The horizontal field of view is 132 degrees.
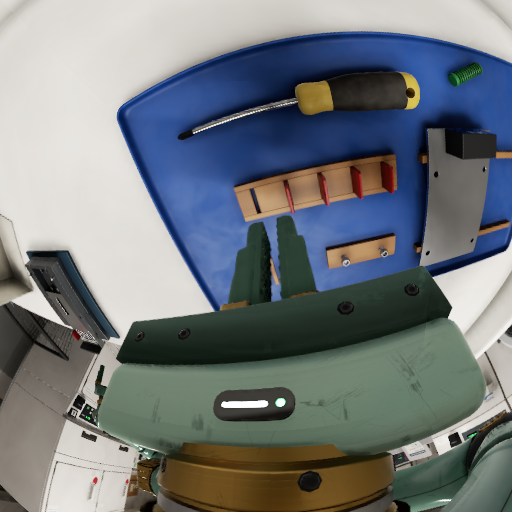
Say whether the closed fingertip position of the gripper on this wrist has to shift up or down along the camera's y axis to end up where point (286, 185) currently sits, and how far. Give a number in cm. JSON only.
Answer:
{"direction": "up", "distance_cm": 3.9}

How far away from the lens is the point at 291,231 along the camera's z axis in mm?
125

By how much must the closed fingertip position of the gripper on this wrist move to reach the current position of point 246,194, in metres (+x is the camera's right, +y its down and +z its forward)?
(-0.020, -0.037, 0.039)

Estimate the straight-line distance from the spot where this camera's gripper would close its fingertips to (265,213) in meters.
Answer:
0.054

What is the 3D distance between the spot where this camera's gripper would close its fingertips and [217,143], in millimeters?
93

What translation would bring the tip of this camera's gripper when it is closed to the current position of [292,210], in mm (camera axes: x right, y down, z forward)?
(18, -20, 25)

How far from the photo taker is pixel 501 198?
0.528 feet

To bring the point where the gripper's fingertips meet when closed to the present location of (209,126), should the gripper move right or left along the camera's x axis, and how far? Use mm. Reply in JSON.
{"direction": "left", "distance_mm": 49}

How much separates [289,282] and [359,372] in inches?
2.08

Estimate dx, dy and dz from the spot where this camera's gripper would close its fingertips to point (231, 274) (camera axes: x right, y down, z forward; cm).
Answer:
(-4.0, 3.8, 10.4)

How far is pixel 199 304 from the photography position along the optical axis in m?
0.296

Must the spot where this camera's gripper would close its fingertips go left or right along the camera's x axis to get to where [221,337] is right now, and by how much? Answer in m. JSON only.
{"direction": "left", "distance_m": 0.022}

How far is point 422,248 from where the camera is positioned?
0.203 m

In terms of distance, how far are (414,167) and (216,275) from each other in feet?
0.806

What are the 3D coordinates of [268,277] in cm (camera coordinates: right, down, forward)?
(0.7, 1.1, 11.8)

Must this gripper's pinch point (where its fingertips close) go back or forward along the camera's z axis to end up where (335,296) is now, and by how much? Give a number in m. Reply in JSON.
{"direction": "back", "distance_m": 0.090}

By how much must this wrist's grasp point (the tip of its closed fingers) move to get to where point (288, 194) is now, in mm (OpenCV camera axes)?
(14, -32, 18)

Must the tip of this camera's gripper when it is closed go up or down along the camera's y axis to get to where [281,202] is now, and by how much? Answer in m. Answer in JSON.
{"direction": "up", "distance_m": 0.031}

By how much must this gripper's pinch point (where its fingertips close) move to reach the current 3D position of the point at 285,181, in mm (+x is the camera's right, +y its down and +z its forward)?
(13, -46, 27)

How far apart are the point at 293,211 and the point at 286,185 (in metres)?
0.022
